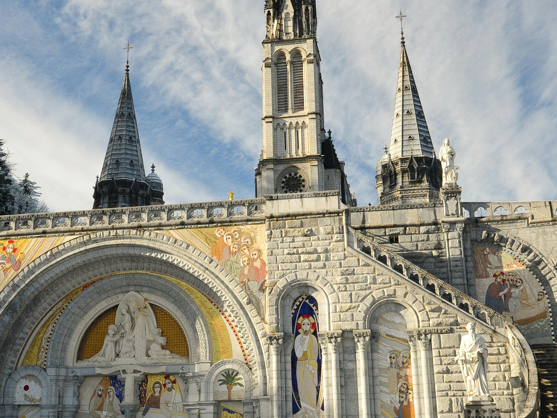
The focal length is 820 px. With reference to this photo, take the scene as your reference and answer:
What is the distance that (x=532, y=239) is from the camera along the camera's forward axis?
84.1ft

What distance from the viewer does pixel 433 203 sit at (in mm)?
26561

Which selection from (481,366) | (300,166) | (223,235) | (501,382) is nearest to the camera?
(481,366)

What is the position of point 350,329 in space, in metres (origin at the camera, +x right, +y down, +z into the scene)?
(1.98, 3.38, 23.16)

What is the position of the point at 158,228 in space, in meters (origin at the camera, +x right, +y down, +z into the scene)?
(-3.74, 0.59, 25.27)

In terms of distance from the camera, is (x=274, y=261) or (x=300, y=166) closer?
(x=274, y=261)

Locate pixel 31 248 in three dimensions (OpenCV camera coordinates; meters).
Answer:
(-7.90, 1.26, 25.76)

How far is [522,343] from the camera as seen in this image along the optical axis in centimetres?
2068

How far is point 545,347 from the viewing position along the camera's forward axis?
76.8 ft

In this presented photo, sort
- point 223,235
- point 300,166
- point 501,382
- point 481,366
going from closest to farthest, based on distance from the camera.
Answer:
point 481,366, point 501,382, point 223,235, point 300,166

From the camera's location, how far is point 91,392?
25.8 metres

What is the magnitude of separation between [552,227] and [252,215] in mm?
9173

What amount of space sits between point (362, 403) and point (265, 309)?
12.4ft

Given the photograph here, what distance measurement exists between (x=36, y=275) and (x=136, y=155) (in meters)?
31.9

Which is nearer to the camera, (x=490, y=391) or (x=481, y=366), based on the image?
(x=481, y=366)

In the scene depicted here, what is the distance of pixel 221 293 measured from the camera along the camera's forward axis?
80.3 feet

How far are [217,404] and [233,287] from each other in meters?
3.53

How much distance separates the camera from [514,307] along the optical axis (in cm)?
2533

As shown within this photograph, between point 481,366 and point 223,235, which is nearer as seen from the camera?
point 481,366

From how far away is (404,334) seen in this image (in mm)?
23064

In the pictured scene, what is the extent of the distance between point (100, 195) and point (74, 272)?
29.2 meters

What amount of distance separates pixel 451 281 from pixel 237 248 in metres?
6.61

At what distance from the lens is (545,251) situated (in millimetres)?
25470
